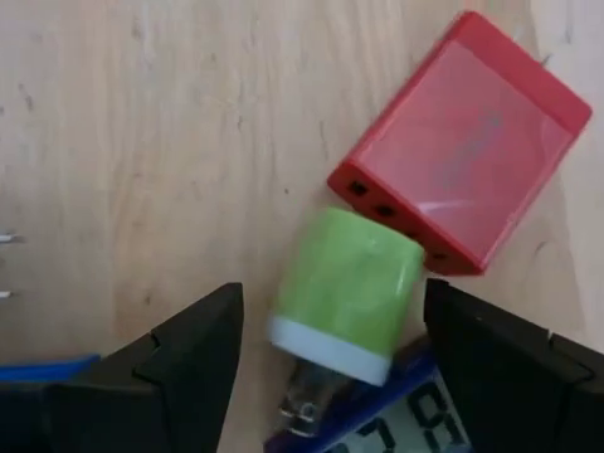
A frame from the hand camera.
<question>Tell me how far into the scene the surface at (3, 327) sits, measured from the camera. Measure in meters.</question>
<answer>0.103</answer>
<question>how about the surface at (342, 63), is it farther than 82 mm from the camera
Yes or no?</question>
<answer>yes</answer>
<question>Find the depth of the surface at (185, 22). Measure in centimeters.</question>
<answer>12.1</answer>
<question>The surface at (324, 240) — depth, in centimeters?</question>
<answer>9.3</answer>
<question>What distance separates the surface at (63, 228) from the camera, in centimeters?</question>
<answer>10.9</answer>
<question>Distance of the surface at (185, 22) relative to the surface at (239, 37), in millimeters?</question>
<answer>17</answer>
